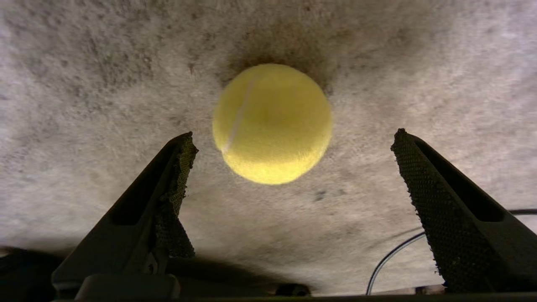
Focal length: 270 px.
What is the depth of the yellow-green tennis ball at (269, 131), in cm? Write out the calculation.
Actual size: about 6.1 cm
Opposite edges: (249, 179), (296, 70)
Apparent size = sqrt((296 - 249)^2 + (179 - 70)^2) = 119 px
Distance = focal length * actual size / apparent size = 270 * 6.1 / 119 = 13.8 cm
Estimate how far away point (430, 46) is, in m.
0.148
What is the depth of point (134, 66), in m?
0.157
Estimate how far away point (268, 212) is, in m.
0.318
